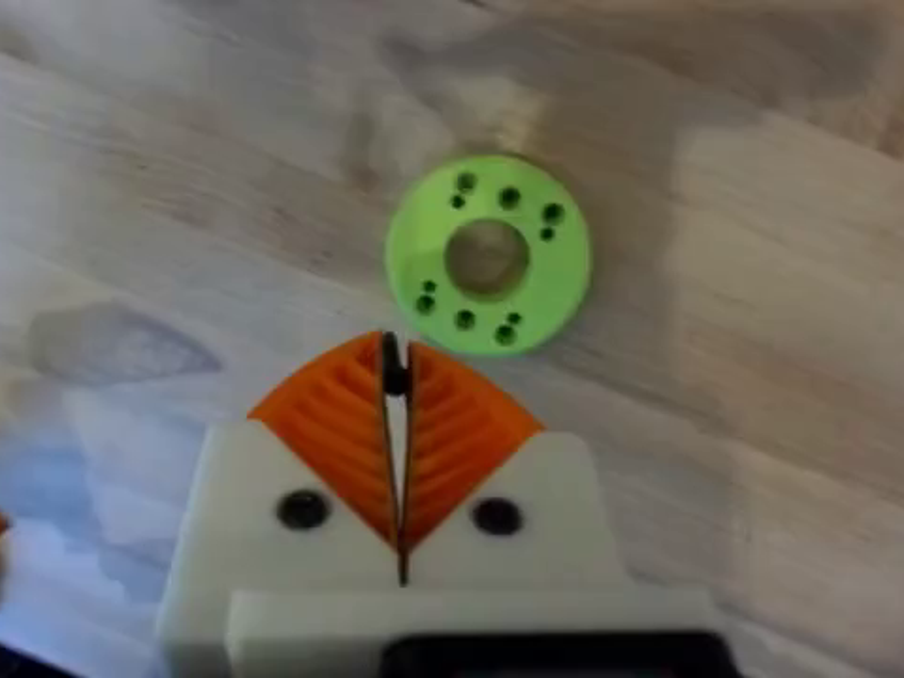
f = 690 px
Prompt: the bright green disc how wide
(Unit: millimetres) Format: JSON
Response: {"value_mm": 88}

